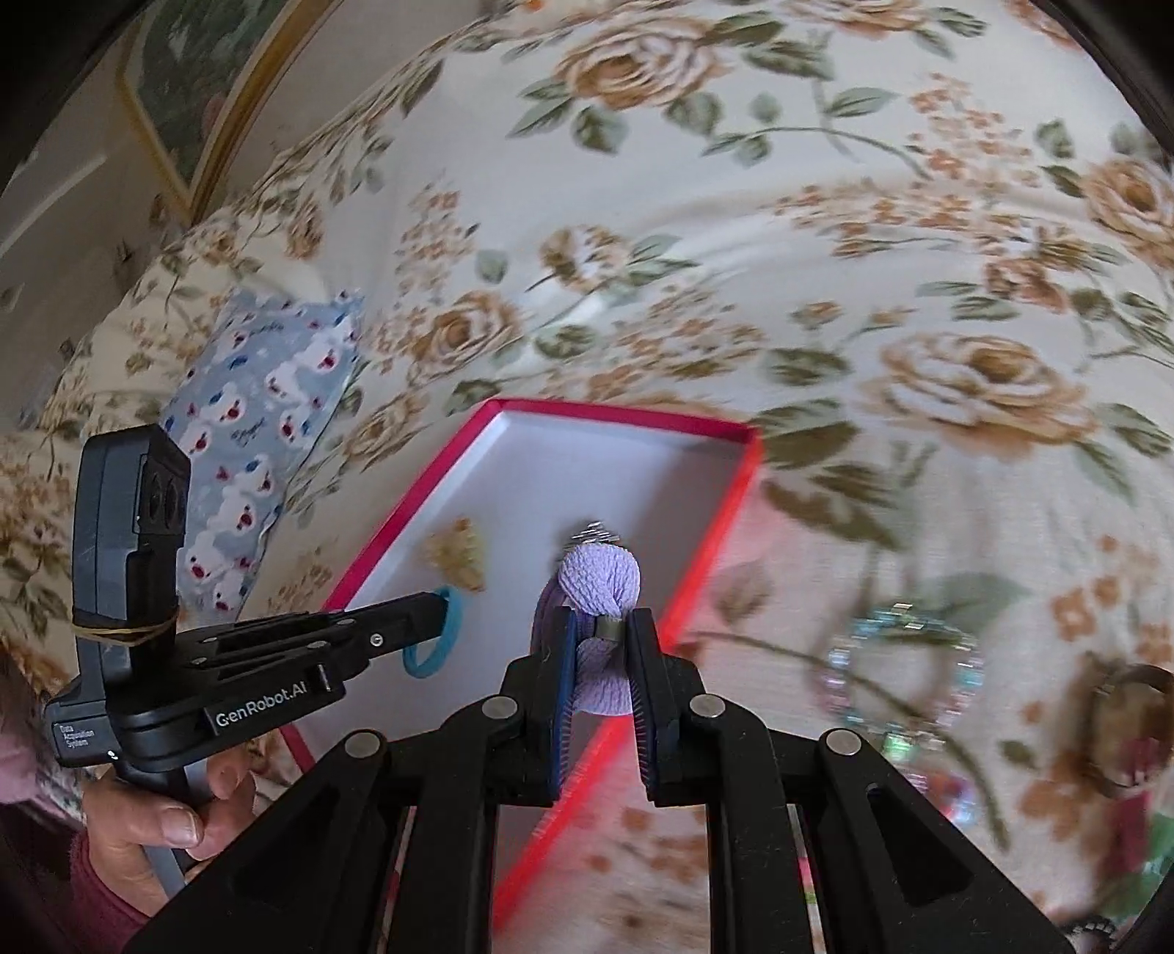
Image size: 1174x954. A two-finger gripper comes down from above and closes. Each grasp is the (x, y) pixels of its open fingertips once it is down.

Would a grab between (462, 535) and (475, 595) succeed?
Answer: Yes

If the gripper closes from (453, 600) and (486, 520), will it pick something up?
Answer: Yes

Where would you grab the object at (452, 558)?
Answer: [[440, 593], [500, 528]]

